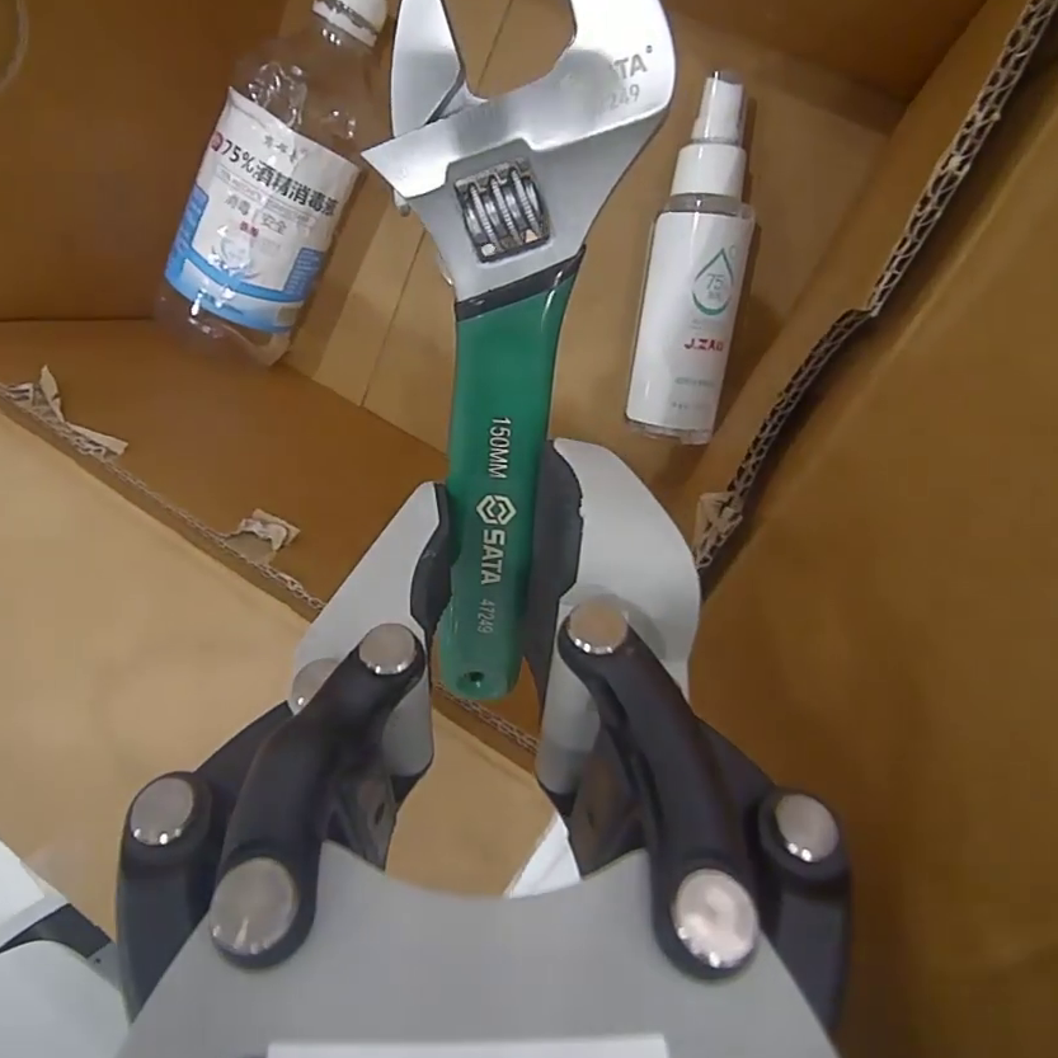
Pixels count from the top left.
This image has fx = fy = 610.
Operator: The spray bottle at (x=694, y=280): how wide?
a: 134 millimetres
b: 38 millimetres
c: 71 millimetres
Robot: b
Operator: Give an estimate of the distance between the spray bottle at (x=694, y=280) and the wrench at (x=511, y=226).
a: 244 millimetres
b: 158 millimetres
Robot: b
Operator: Seen from the camera, which is farther off, the wrench at (x=511, y=226) or the spray bottle at (x=694, y=280)?
a: the spray bottle
b: the wrench
Robot: a
Operator: In the real world, how long is the spray bottle at (x=694, y=280)?
a: 277 millimetres
b: 140 millimetres
Robot: b
